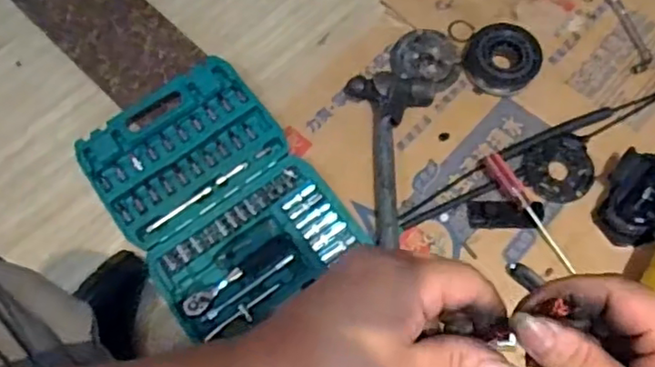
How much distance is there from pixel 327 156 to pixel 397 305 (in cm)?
63.6

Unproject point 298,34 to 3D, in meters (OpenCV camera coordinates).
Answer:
(-0.045, -0.236, 0.978)

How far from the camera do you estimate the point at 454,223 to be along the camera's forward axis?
83.0 centimetres

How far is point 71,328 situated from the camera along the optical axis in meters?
0.412

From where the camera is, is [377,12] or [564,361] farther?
[377,12]

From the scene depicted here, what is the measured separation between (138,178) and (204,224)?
12.6cm

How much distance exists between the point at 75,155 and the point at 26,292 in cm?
52.9

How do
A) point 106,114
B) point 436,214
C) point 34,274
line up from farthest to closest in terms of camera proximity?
1. point 106,114
2. point 436,214
3. point 34,274

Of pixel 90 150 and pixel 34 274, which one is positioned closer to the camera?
pixel 34 274

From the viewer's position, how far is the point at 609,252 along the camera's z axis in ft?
2.644

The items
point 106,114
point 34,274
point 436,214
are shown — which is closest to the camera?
point 34,274

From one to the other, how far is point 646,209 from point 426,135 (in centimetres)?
30.0

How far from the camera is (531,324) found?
268 mm

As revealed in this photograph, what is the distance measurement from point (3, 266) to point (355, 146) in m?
0.580

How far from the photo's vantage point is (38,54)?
100.5cm

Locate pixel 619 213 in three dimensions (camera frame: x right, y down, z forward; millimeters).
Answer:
(368, 38, 783)

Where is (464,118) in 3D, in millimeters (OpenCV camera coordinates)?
(201, -96, 912)

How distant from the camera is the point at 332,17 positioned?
0.984m

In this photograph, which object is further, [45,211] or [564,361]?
[45,211]

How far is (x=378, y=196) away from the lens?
2.734 ft

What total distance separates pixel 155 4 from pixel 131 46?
8.6 cm

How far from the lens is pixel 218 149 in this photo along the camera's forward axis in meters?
0.871

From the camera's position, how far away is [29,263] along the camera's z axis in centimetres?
81.1
